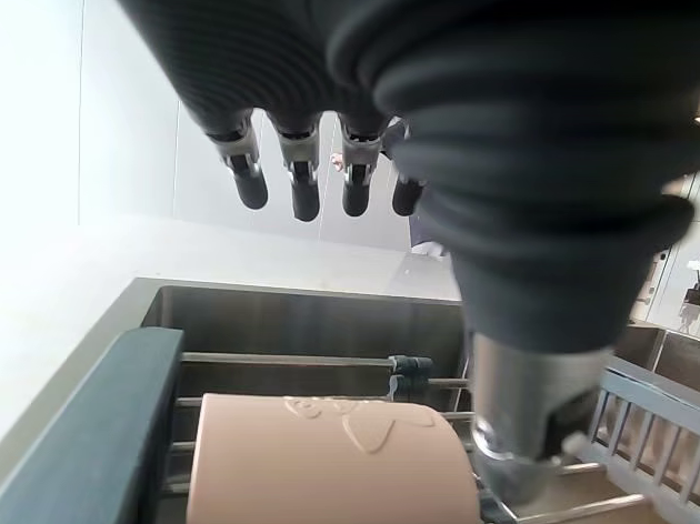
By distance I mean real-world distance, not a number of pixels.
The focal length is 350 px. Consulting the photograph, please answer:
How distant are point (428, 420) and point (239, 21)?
163mm

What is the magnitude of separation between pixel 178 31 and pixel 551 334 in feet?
0.281

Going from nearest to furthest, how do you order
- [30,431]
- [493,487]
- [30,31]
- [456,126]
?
[456,126]
[493,487]
[30,431]
[30,31]

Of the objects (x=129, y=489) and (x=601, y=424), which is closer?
(x=129, y=489)

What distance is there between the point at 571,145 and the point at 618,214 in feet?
0.042

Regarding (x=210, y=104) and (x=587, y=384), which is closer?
(x=587, y=384)

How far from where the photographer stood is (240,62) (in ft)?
0.239

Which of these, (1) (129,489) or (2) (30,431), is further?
(2) (30,431)

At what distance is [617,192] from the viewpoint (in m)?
0.047

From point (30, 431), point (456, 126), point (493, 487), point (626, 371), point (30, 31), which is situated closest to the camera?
point (456, 126)

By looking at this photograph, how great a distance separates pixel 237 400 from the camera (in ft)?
0.483

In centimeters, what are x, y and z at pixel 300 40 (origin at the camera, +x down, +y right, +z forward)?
(-4.1, -0.9, 6.6)

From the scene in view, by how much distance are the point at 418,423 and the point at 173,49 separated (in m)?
0.159

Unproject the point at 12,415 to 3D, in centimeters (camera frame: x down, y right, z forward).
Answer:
(6.3, -13.7, 14.0)

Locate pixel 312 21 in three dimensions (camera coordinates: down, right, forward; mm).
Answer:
(-39, -6, 59)

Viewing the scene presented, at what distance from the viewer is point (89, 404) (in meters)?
0.121

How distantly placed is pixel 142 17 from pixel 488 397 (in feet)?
0.318

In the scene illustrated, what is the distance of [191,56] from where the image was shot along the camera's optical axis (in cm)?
7.2

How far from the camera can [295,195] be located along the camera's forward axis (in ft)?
0.591

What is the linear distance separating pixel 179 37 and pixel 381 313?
349 mm

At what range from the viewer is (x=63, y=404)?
0.124 metres

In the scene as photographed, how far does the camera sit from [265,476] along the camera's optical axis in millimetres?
120

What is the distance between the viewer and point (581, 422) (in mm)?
67
